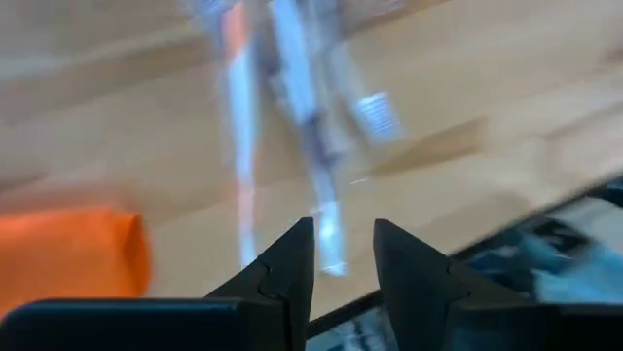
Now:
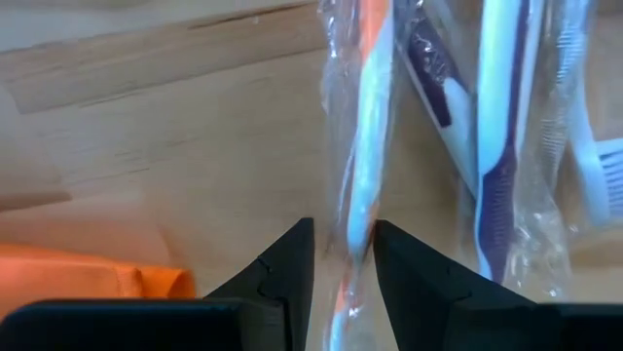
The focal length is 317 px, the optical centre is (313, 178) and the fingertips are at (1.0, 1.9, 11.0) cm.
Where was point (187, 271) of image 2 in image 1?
[138, 215]
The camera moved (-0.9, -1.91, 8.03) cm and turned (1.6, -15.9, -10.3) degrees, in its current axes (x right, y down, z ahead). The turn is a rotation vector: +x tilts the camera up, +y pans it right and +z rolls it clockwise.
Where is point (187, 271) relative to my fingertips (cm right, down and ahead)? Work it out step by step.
Match in image 1: (138, 215)
Lens distortion: small
With the camera's turn undone = (138, 215) rotated by (-1.6, 15.9, 10.3) degrees = (235, 198)
Shift in y = 198 − 271 = -73 px
Pixels from centre = 198 − 178 = 20 px
Depth = (focal length × move down − pixels from centre × move ahead) ÷ shift = (317 × (-1.91) − 20 × 8.03) ÷ (-73) = (-605.47 − 160.6) ÷ (-73) = -766.07 ÷ (-73) = 10.5 cm
Right of the camera = (x − centre x) × depth ÷ focal length = (187 − 313) × 10.5 ÷ 317 = -4.2 cm
Down from the camera = (y − centre y) × depth ÷ focal length = (271 − 178) × 10.5 ÷ 317 = 3.1 cm
From the fingertips = (right, down, depth) − fingertips = (-4.2, 3.1, 10.5) − (1.0, 1.9, 11.0) = (-5.2, 1.2, -0.5) cm
Is that point where the fingertips would close? no
